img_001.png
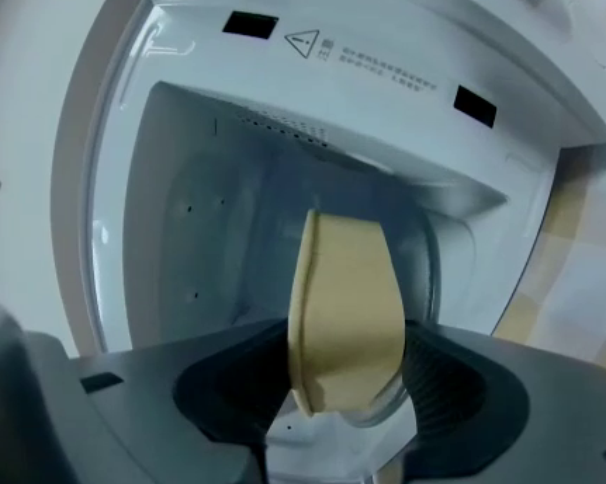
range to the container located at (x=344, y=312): 8.4 cm.
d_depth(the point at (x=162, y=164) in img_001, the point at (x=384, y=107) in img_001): 4.3 cm.
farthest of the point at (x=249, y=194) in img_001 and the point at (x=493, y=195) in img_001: The point at (x=249, y=194) in img_001.
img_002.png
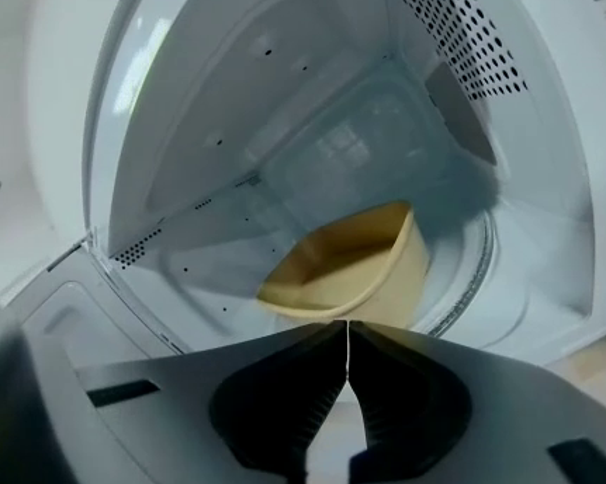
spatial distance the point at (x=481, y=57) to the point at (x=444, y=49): 3.6 cm.
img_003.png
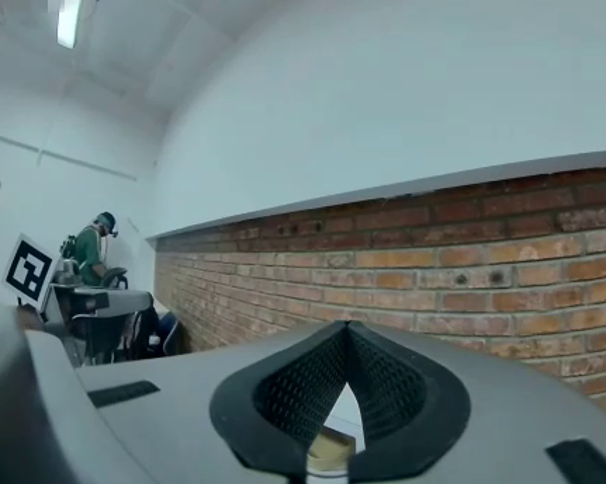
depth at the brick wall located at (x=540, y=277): 30.0 cm.
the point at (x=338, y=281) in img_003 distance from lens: 69.7 cm.
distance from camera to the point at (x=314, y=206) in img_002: 34.7 cm.
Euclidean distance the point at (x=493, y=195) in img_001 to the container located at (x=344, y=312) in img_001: 9.1 cm.
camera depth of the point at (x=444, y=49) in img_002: 6.4 cm.
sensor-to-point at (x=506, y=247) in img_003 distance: 36.1 cm.
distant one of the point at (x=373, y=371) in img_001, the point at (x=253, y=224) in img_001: The point at (x=253, y=224) in img_001.
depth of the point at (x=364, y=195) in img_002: 29.5 cm.
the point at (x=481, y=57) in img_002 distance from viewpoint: 4.2 cm.
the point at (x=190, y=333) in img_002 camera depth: 22.0 cm.
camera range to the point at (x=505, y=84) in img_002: 3.9 cm.
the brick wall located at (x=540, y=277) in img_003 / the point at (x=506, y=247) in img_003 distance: 11.2 cm.
